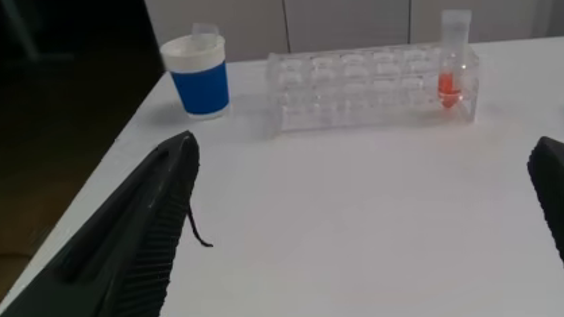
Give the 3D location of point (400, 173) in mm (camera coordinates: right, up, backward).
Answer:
(119, -15, -430)

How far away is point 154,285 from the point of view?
0.090 m

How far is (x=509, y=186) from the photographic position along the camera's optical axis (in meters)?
0.390

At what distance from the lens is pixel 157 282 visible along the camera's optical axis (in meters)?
0.091

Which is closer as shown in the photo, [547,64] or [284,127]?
[284,127]

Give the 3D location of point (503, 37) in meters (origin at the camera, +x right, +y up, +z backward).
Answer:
(0.628, 0.344, -1.181)

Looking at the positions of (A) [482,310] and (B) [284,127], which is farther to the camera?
(B) [284,127]

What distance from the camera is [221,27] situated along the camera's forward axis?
1.354 metres

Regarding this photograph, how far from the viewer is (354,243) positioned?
0.360 m

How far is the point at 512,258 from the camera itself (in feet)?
1.057

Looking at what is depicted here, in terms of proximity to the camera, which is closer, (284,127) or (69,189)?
(284,127)

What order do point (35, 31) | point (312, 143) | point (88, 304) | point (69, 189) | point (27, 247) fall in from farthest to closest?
point (35, 31) > point (69, 189) > point (27, 247) > point (312, 143) > point (88, 304)

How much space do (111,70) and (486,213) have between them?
293.0 centimetres

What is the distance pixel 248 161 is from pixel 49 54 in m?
3.367

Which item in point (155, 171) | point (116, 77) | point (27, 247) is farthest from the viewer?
point (116, 77)

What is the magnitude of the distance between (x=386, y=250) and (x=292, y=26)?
116.1 cm

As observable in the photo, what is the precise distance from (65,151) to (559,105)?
7.000ft

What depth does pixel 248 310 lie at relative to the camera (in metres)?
0.320

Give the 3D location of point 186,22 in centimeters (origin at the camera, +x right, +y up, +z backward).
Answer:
(-27.8, 40.4, -133.0)

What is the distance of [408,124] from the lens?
1.644 feet

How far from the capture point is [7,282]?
1.469m

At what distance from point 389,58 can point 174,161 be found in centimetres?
44.0

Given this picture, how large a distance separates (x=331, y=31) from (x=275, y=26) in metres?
0.178
